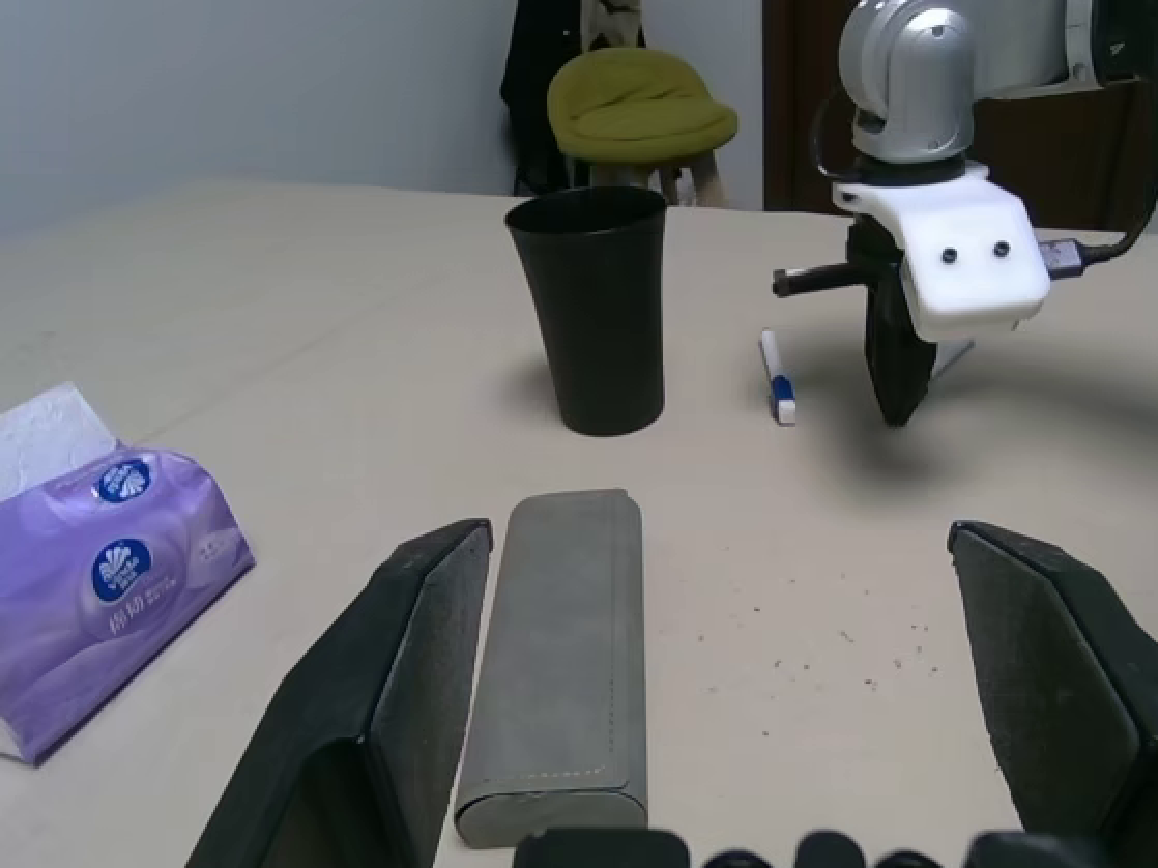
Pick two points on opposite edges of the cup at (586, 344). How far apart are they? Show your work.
Real span ~ 13.0 cm
Edge pixels: (586, 189), (586, 434)
Span in the image = 434 - 189 = 245 px
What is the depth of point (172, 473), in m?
0.335
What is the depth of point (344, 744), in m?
0.076
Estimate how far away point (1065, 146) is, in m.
1.971
